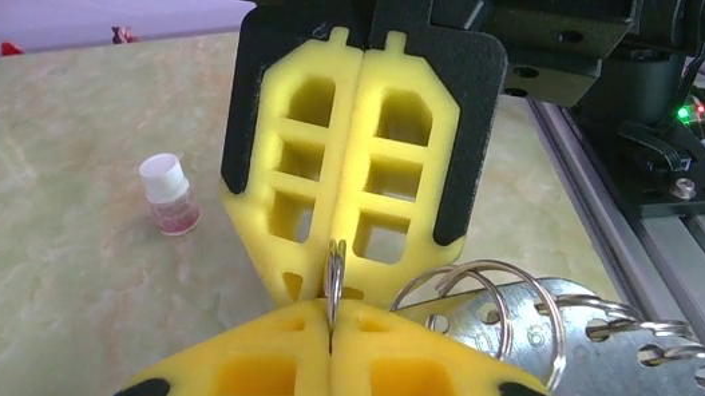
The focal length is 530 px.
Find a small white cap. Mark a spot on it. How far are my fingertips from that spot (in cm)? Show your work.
Where the fingertips would meet: pixel (331, 292), depth ≈ 9.5 cm
Small white cap: pixel (166, 182), depth ≈ 33.3 cm
Ahead = object depth − fingertip depth = 33.3 − 9.5 = 23.8 cm
Right of the fingertips ≈ -10.2 cm
Down from the fingertips ≈ 0.5 cm
Total distance = √(ahead² + right² + down²) = √(23.8² + (-10.2)² + 0.5²) = 25.9 cm
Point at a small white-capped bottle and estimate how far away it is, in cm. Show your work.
Location: (174, 208)
Opposite edges: (156, 155), (183, 233)
Span in the image = √((183 − 156)² + (233 − 155)²) = 83 px
Actual span ≈ 5.6 cm
Depth = focal length × actual span / span in the image = 530 × 5.6 / 83 = 35.8 cm
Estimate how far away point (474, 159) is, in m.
0.096
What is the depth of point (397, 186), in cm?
10.9
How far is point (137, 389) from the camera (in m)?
0.062
